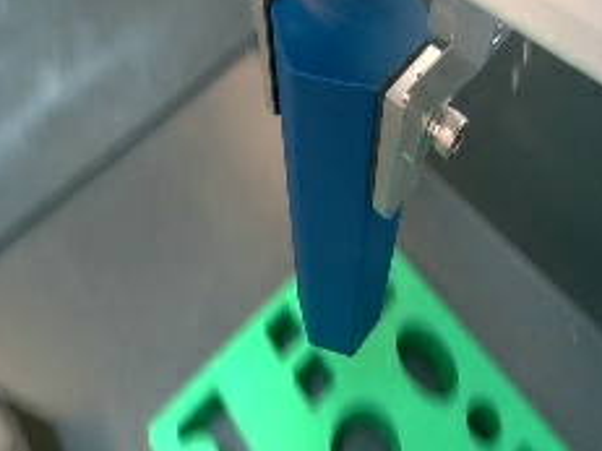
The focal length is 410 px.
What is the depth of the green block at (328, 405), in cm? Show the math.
True size ≈ 28.1 cm
Edges: (168, 405), (530, 405)
Size in pixels = 530 - 168 = 362 px
Depth = focal length * true size / size in pixels = 410 * 28.1 / 362 = 31.8 cm
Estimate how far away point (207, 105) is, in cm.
52.2
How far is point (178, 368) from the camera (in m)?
0.383
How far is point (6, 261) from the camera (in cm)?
43.6
